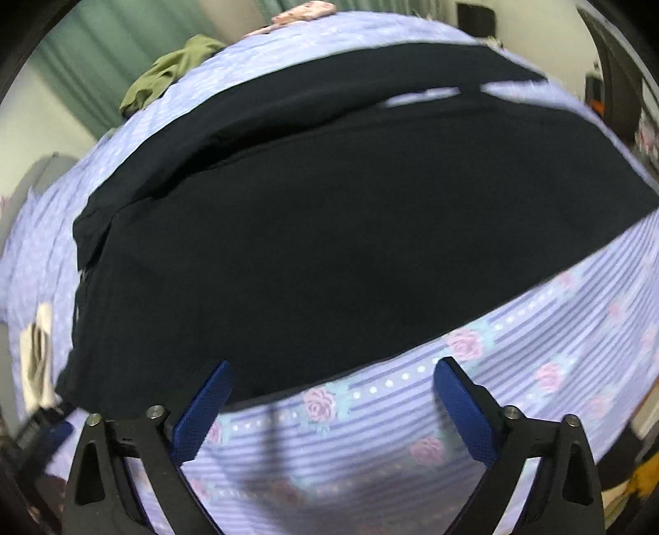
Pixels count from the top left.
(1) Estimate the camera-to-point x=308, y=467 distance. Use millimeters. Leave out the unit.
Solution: 131
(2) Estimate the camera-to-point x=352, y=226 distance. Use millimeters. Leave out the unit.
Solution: 176
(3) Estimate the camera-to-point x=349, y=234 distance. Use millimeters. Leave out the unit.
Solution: 174
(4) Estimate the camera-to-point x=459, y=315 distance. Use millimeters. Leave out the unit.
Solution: 138
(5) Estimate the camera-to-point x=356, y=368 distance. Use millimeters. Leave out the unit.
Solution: 144
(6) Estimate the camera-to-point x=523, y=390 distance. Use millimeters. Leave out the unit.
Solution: 111
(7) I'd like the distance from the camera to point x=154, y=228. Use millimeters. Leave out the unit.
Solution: 222
